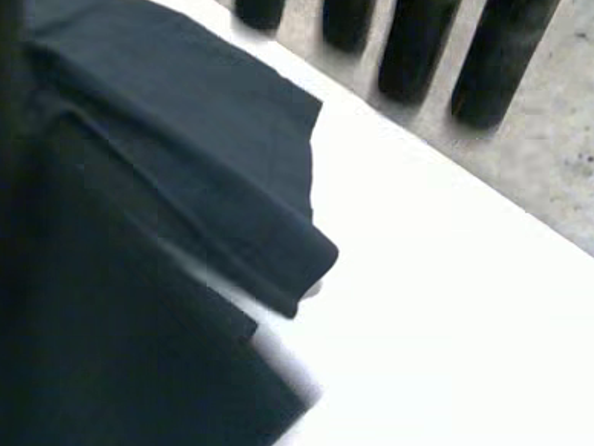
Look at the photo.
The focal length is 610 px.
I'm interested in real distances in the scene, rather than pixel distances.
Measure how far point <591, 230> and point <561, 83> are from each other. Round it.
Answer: They're about 15 centimetres apart.
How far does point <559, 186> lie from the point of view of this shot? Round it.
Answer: Estimated at 62 centimetres.
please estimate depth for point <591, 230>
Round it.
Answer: Depth: 61 centimetres.
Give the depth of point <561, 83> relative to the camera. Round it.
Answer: That's 60 centimetres.
